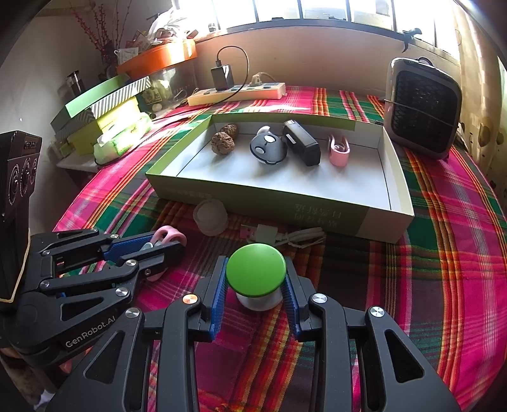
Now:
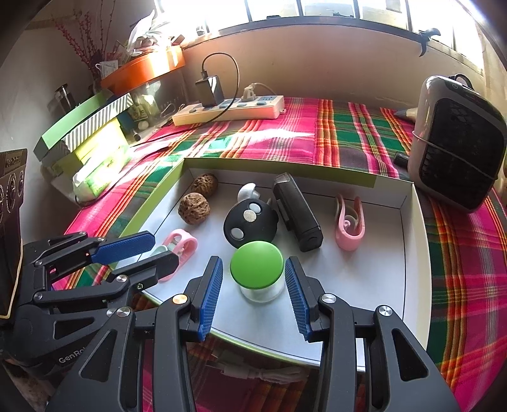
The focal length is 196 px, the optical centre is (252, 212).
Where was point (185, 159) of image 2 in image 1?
[212, 116]
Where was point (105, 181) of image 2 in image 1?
[128, 143]
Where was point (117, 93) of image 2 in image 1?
[134, 77]
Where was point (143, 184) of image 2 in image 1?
[168, 141]
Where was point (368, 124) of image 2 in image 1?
[355, 104]
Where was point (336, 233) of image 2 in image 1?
[329, 155]
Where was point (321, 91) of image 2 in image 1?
[316, 82]
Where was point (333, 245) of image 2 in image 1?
[328, 163]
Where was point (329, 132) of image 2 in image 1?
[322, 108]
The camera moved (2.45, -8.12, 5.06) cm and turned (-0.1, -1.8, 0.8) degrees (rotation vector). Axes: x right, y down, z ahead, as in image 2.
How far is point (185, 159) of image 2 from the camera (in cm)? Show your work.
In image 1: (212, 116)
Lens distortion: too large to triangulate
Depth by eye ≈ 21.1 cm
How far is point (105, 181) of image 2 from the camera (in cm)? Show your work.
In image 1: (128, 143)
Lens distortion: too large to triangulate
Depth by eye ≈ 27.9 cm
